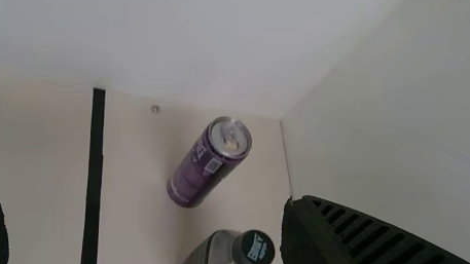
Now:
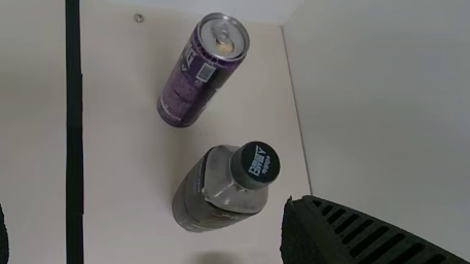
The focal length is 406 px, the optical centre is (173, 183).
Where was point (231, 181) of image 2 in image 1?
[232, 262]
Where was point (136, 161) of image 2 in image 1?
[145, 237]
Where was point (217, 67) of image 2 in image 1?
[223, 162]
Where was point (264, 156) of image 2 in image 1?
[262, 243]
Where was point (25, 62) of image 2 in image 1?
[54, 142]
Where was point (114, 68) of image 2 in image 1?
[131, 151]
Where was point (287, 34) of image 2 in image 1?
[285, 129]
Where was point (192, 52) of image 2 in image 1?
[203, 148]
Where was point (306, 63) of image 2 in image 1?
[302, 156]
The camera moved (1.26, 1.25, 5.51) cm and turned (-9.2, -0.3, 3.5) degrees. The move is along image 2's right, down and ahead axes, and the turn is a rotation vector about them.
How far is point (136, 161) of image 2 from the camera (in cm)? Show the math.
Same point in image 1: (145, 237)
Lens distortion: small
With the camera's turn undone = (145, 237) rotated by (9.2, 0.3, -3.5) degrees = (149, 173)
Disparity in x = 149 - 136 = 13 px
Pixels from centre = 149 - 173 = -24 px
Depth = (focal length * move right - pixels from centre * move ahead) / disparity = (406 * 1.26 - (-24) * 5.51) / 13 = (511.56 - (-132.24)) / 13 = 643.8 / 13 = 49.5 cm
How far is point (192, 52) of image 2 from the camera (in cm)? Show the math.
Same point in image 1: (203, 148)
Lens distortion: small
With the camera's turn undone = (203, 148) rotated by (9.2, 0.3, -3.5) degrees = (202, 79)
Disparity in y = 79 - 52 = 27 px
Pixels from centre = 79 - 183 = -104 px
Depth = (focal length * move down - pixels from centre * move ahead) / disparity = (406 * 1.25 - (-104) * 5.51) / 27 = (507.5 - (-573.04)) / 27 = 1080.54 / 27 = 40.0 cm
